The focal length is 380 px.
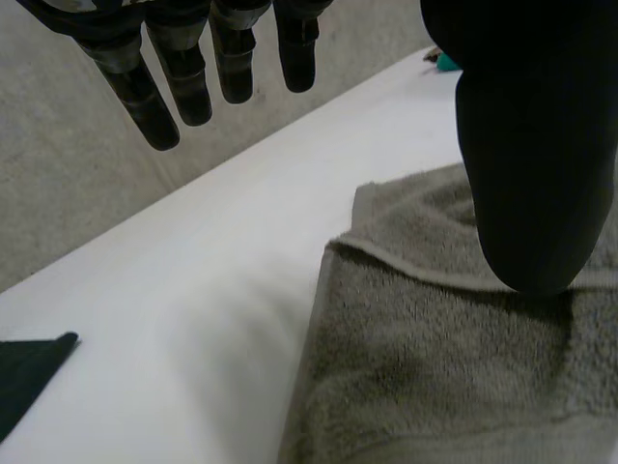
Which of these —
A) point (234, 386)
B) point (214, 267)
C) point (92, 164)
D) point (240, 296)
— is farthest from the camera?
point (92, 164)

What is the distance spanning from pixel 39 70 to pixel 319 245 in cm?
45.0

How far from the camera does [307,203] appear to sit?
1.249 ft

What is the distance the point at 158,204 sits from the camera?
580 mm

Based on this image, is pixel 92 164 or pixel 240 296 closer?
pixel 240 296

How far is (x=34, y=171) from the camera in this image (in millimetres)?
500

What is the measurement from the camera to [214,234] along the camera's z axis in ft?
1.308

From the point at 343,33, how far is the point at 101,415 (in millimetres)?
740

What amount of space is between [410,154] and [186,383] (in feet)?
0.973

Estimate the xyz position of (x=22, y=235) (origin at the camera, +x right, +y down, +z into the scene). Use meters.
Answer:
(-0.389, 0.000, 0.508)

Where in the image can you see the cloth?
[435,367]

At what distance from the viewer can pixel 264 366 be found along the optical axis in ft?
0.714

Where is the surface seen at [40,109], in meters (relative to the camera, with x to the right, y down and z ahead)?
(-0.351, -0.163, 0.489)

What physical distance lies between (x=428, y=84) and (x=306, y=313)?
47.3 cm

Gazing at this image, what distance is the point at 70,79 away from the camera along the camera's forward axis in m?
0.501

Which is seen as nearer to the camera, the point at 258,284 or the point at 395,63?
the point at 258,284

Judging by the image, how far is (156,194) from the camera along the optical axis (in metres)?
0.599

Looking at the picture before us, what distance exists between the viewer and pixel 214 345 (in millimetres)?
248
